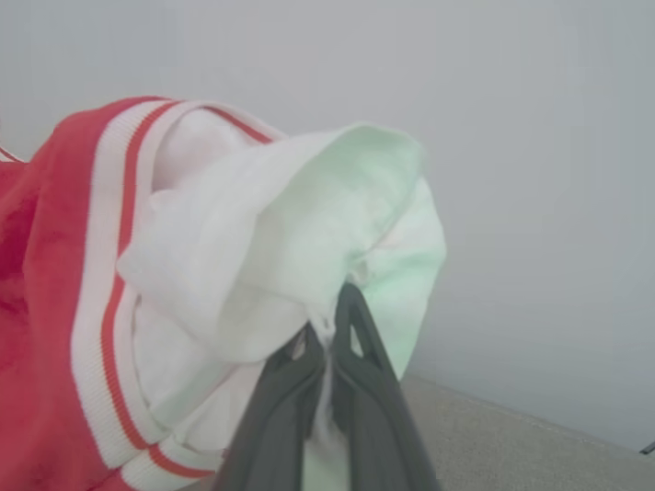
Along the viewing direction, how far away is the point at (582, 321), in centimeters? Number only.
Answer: 45.9
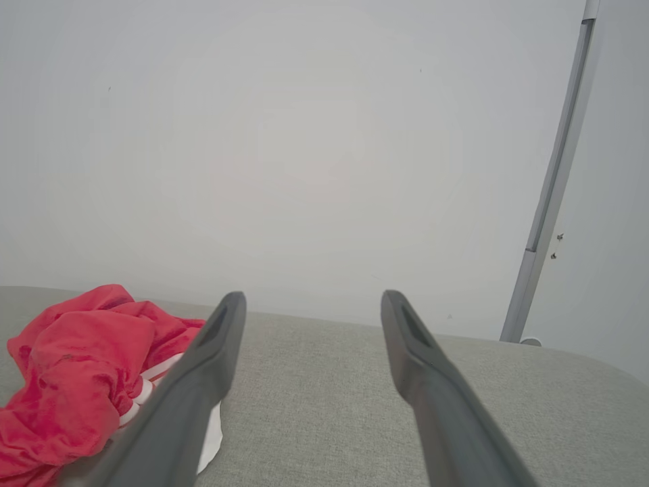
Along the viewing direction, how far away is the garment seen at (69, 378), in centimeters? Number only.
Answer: 21.7
